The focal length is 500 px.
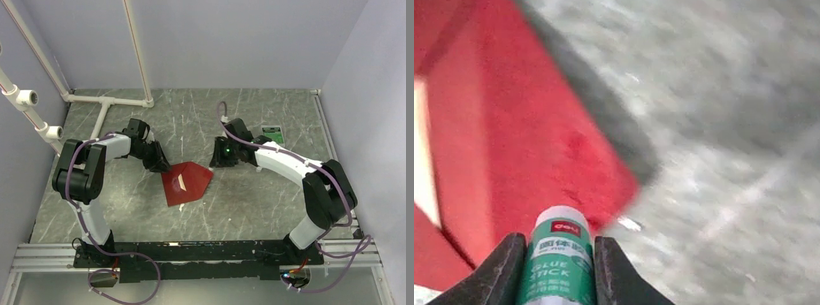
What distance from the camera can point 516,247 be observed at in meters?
0.13

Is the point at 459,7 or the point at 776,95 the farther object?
the point at 459,7

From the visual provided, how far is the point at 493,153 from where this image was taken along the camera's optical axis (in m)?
0.24

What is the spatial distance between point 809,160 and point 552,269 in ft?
0.38

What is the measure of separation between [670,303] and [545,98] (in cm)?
13.9

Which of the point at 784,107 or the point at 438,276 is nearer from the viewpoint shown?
the point at 784,107

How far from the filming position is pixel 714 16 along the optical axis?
0.616 feet

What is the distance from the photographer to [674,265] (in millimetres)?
220

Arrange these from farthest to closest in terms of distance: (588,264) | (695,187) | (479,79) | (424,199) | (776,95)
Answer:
(424,199)
(479,79)
(695,187)
(776,95)
(588,264)

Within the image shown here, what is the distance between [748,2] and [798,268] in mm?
104

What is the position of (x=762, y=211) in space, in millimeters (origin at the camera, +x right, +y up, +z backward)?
(57, -23, -200)

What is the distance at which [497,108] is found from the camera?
22.8 cm

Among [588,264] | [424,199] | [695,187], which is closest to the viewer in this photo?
[588,264]

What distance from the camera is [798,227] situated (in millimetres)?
196

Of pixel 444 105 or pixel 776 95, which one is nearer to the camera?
pixel 776 95

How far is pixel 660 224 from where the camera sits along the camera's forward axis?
21.7 cm

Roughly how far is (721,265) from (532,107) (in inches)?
4.14

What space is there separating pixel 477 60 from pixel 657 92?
0.09 m

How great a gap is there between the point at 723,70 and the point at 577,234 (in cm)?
9.0

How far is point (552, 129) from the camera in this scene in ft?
0.70

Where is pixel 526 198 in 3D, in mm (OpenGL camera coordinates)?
(-43, -22, -232)

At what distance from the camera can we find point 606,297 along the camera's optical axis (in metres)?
0.09

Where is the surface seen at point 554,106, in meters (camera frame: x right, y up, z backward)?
(-0.027, 0.019, -0.211)
